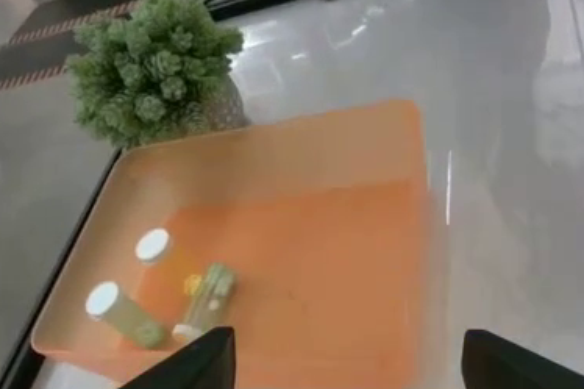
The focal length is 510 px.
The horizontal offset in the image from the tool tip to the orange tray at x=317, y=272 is 0.1 inches left.
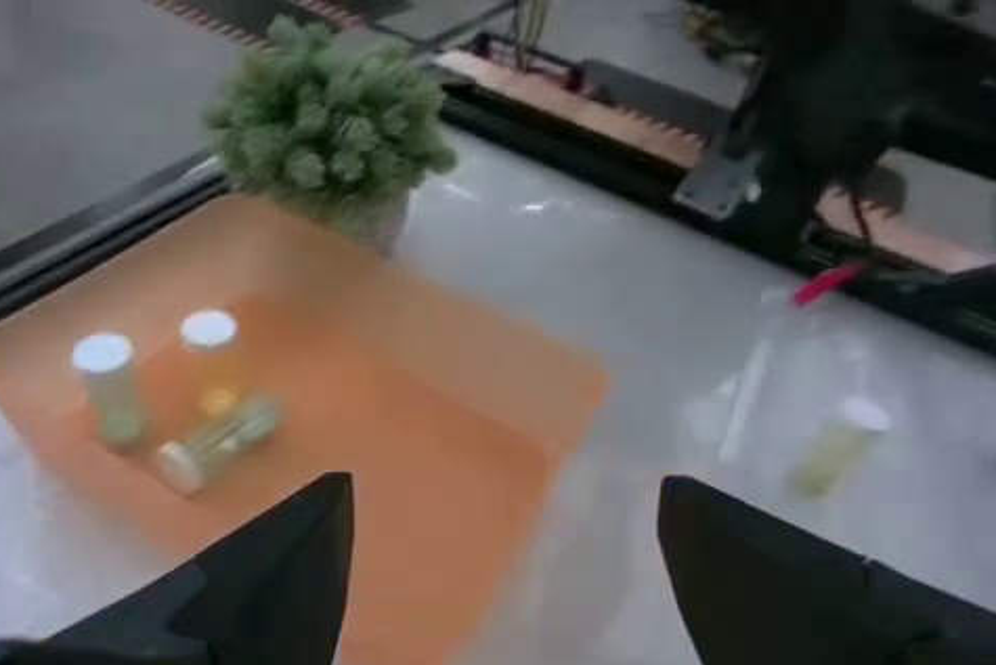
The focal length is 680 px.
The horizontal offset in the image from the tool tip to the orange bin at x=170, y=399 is 6.4 inches left.
